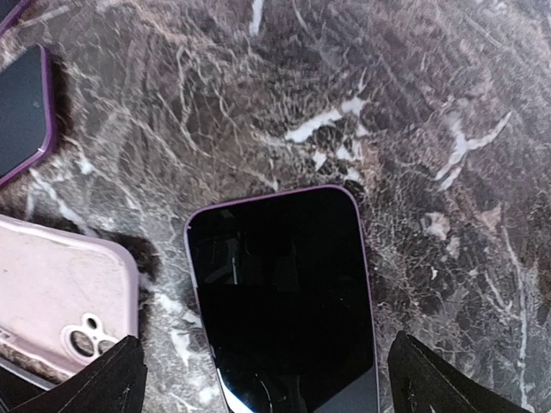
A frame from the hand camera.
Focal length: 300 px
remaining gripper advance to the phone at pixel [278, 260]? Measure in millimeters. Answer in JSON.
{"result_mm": 35}

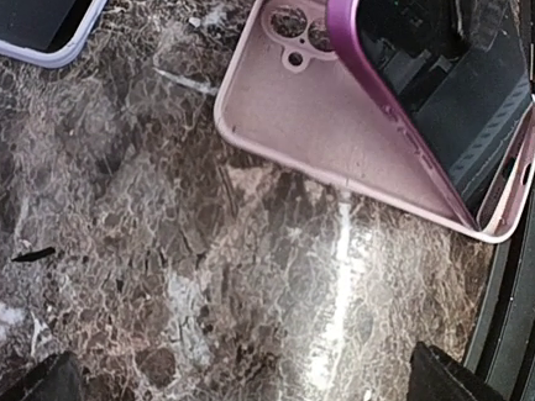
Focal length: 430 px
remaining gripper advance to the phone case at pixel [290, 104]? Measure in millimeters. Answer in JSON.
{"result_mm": 116}

